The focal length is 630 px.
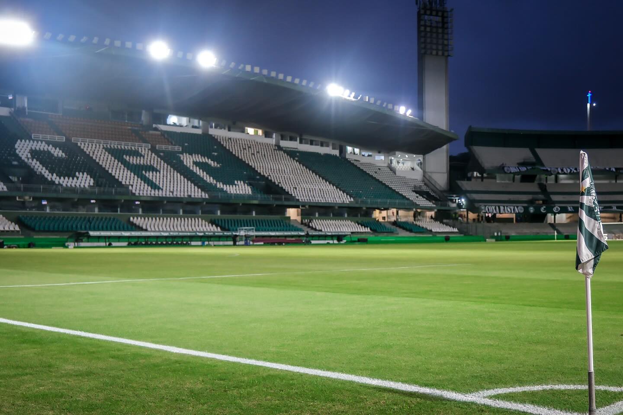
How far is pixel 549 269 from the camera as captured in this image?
21656mm

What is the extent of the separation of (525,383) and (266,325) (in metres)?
4.13

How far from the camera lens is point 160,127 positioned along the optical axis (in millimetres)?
70938

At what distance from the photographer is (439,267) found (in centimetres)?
2269

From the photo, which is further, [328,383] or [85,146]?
[85,146]

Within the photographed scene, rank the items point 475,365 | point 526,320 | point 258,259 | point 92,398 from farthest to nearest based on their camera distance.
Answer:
point 258,259
point 526,320
point 475,365
point 92,398

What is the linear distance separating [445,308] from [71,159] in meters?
53.3

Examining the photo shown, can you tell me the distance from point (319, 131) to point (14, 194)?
39042mm

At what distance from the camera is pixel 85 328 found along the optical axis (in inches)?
333

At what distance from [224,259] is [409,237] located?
39.3 m

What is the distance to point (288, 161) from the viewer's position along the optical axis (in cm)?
7569

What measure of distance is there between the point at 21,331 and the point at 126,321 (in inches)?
57.3

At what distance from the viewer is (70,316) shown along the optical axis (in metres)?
9.69

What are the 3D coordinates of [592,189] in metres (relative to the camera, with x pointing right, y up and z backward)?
(2.09, 0.13, -4.67)

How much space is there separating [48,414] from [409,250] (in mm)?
36687

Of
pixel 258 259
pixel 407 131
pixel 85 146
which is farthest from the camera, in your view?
pixel 407 131

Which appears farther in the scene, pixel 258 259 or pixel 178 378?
pixel 258 259

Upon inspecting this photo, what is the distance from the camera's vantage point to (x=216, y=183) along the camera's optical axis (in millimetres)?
64375

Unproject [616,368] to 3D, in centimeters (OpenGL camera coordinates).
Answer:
(291, -154, -600)

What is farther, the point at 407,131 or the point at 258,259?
the point at 407,131

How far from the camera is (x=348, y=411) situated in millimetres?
4707

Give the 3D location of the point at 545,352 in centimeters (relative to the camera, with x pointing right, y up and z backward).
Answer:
(255, -157, -683)

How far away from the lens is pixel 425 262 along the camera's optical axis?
2648 centimetres
